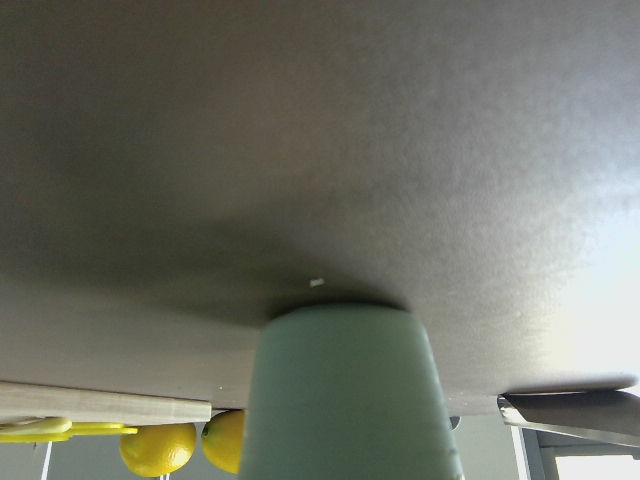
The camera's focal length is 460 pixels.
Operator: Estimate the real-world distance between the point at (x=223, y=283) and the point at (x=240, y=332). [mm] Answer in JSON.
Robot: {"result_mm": 57}
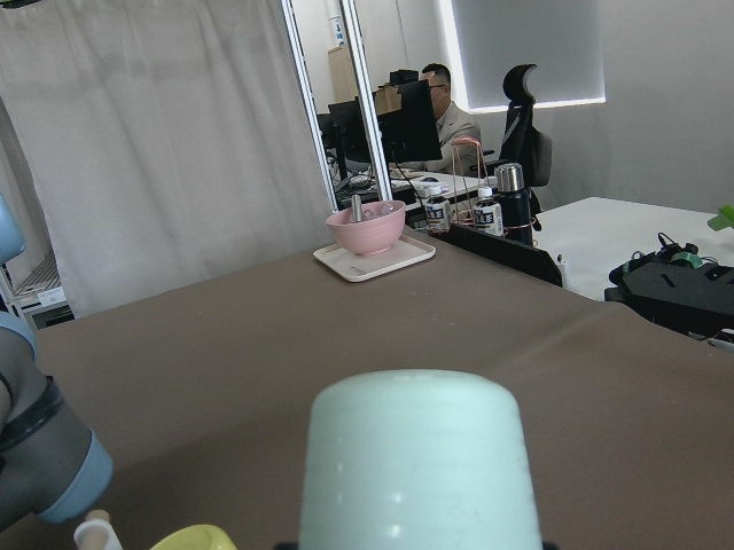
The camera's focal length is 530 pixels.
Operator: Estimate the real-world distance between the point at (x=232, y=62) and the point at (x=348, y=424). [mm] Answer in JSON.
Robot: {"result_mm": 1959}
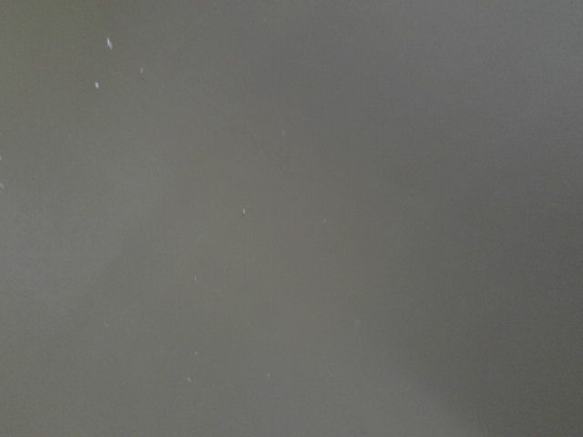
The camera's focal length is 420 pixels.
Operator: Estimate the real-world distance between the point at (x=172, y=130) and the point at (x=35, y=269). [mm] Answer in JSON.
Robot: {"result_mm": 188}
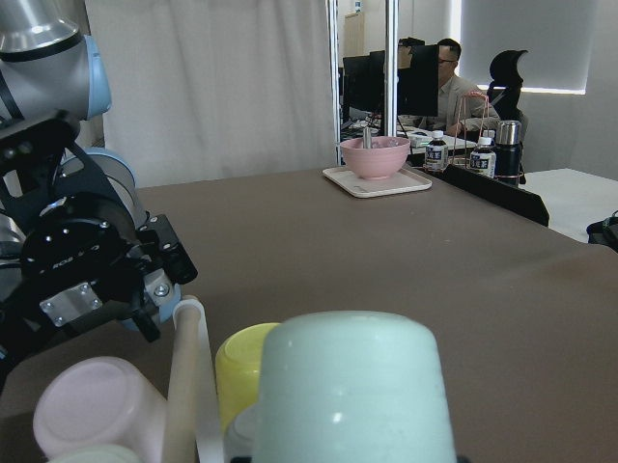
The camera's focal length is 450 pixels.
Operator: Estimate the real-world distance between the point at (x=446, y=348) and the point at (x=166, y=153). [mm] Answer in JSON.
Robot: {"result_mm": 1623}
